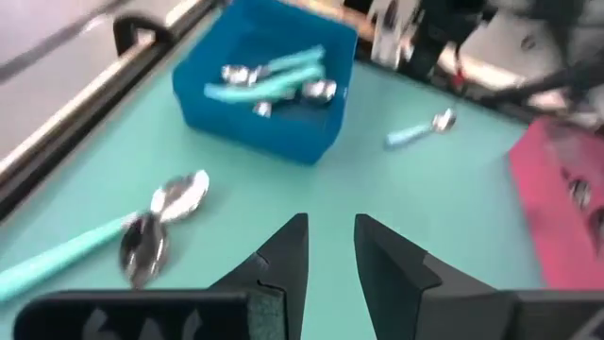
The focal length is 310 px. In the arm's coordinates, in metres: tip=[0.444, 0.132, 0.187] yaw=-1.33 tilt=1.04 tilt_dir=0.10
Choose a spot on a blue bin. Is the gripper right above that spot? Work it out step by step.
Blue bin: at (282, 142)
Going straight down, the gripper lands at: (263, 334)
Gap right in the picture ≈ 0.001 m
Gap up in the picture ≈ 0.184 m
Picture right, in the arm's axes = (cos(yaw), sin(yaw)) = (cos(-1.33), sin(-1.33)) = (0.238, -0.971)
Picture up, in the arm's axes = (-sin(yaw), cos(yaw)) = (0.971, 0.238)
Move = gap right × picture right + gap up × picture up = 0.001 × (0.238, -0.971) + 0.184 × (0.971, 0.238) = (0.179, 0.043) m
Target = tip + move = (0.444, 0.132) + (0.179, 0.043) = (0.623, 0.175) m
Length of the move = √(0.179² + 0.043²) = 0.184 m
Lined up (within 0.02 m)? 0.184 ≥ 0.02, so no
